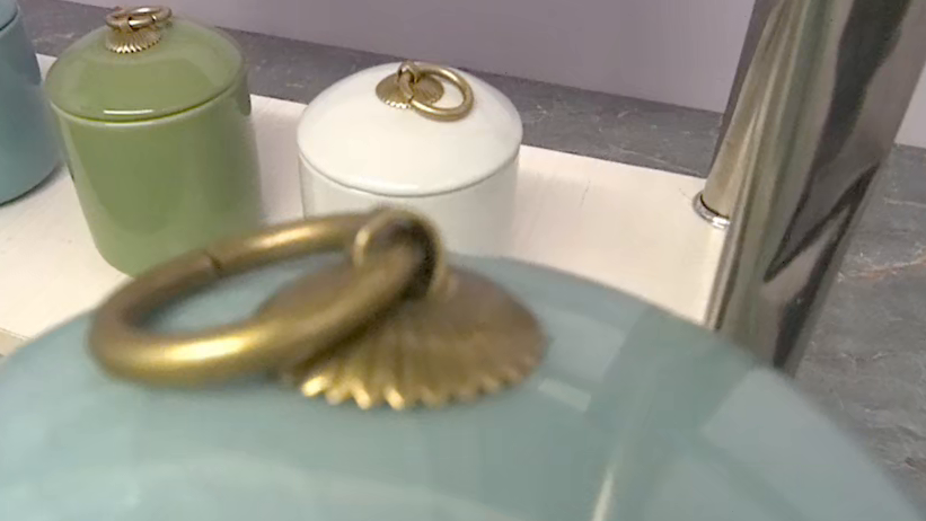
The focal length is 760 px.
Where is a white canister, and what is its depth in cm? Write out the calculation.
Position in the image: (408, 134)
Edges: (298, 131), (517, 171)
Span in pixels = √((517 − 298)² + (171 − 131)²) = 223 px
Actual span ≈ 7.2 cm
Distance from the camera = focal length × actual span ÷ span in pixels = 760 × 7.2 ÷ 223 = 24.5 cm
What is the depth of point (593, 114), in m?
0.548
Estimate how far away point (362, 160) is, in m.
0.235
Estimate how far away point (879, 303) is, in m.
0.395
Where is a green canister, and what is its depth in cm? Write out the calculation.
Position in the image: (146, 88)
Edges: (66, 159), (249, 105)
Span in pixels = √((249 − 66)² + (159 − 105)²) = 191 px
Actual span ≈ 7.1 cm
Distance from the camera = focal length × actual span ÷ span in pixels = 760 × 7.1 ÷ 191 = 28.3 cm
